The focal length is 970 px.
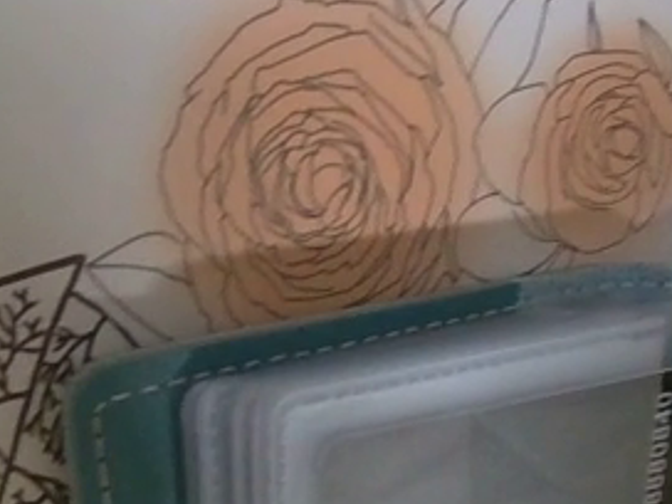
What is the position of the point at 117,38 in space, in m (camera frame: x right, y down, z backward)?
(-0.021, -0.020, -0.094)

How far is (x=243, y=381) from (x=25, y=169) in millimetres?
30

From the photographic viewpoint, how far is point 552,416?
11.5 cm

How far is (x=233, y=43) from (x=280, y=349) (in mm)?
32

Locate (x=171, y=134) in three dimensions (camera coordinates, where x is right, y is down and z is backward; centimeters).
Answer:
(-1.6, -1.1, -9.8)

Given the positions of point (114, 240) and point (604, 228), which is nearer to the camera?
point (114, 240)

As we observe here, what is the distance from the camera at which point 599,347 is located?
0.118 meters

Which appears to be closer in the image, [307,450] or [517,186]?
[307,450]

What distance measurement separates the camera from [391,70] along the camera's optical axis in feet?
0.360

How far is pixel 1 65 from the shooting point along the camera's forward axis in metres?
0.089

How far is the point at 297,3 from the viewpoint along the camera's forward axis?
10.3cm

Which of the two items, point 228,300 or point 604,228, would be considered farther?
point 604,228

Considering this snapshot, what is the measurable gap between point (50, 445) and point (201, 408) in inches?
0.64

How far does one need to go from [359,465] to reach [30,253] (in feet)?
0.134

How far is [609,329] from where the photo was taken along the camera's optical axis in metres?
0.119

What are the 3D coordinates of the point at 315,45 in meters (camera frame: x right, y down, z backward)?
(-0.002, -0.021, -0.105)

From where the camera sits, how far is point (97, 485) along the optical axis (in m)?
0.096

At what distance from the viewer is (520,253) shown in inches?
4.91

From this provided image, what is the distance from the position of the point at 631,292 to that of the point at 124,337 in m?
0.067

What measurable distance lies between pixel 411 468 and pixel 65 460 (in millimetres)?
38

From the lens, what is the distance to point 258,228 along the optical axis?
0.344 ft
